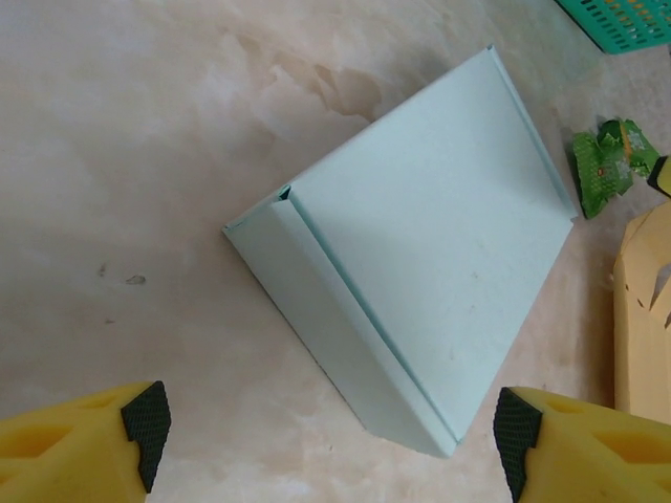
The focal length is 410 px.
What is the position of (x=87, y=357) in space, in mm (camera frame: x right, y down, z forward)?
(-67, 29, 114)

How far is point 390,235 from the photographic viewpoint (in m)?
0.133

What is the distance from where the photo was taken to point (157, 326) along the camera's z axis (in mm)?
126

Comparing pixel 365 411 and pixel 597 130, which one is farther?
pixel 597 130

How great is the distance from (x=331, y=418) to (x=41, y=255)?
0.111m

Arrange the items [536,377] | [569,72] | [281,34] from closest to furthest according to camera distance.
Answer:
[281,34] < [536,377] < [569,72]

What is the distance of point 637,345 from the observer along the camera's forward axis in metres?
0.338

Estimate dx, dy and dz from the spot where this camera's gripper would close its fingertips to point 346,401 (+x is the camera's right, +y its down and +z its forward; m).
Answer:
(0.006, 0.024, 0.069)

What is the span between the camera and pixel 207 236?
14.0cm

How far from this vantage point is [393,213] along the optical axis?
0.136m

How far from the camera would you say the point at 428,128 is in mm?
154

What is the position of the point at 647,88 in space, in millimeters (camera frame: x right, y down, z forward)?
(394, -206, 503)

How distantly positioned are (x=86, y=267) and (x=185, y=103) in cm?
6.5

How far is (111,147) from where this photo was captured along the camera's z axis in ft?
0.414

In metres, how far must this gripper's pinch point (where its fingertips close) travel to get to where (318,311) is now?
0.041

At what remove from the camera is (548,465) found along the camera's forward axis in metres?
0.073

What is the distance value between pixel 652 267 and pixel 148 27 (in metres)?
0.433

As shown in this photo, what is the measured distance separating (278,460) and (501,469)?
0.446ft

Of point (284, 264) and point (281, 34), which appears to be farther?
point (281, 34)

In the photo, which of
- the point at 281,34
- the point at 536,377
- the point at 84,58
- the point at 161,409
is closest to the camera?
the point at 161,409

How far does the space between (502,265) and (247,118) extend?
11.7 cm

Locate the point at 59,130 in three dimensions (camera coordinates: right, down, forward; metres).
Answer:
(-0.078, -0.036, 0.118)

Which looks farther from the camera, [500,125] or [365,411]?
[500,125]

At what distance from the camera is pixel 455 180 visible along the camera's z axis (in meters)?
0.159

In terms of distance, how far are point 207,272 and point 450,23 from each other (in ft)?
0.732

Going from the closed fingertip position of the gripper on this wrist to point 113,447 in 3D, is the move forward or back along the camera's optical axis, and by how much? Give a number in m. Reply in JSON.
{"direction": "back", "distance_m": 0.021}

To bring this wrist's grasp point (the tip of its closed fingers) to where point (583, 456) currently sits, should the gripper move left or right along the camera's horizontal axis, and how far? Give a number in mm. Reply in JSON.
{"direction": "right", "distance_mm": 39}
